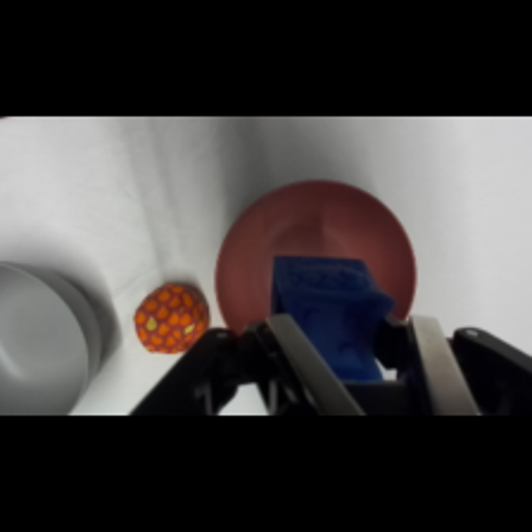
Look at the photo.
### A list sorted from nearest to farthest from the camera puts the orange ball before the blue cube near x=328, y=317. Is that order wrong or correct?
wrong

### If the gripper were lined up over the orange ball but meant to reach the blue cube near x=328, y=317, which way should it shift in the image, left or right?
right

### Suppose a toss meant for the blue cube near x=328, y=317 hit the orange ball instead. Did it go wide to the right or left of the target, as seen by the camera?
left

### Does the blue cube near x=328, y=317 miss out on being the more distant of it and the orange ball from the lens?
yes

